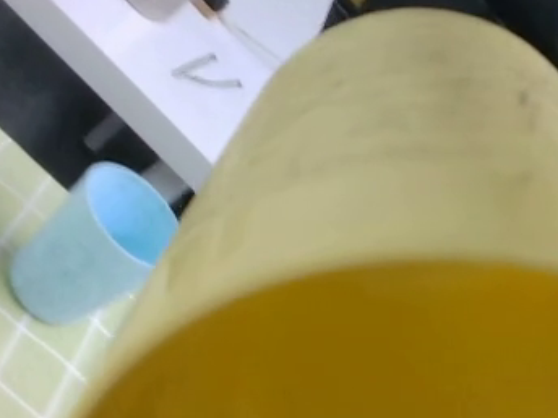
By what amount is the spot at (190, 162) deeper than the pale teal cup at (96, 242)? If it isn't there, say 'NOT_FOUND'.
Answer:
332 mm
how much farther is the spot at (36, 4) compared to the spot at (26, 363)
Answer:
261 mm
